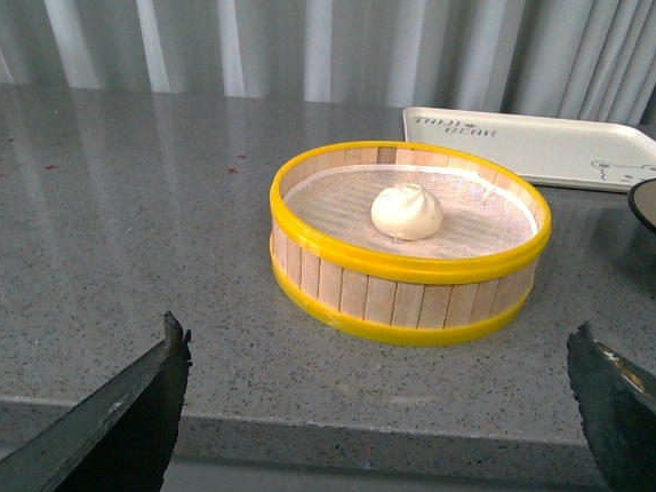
how far away is the white pleated bun from the gripper's fingertips in x, y and z? use centimeters and camera axes x right, y down, z forward, measuring from the fingertips.
(4.8, -5.4, 24.9)
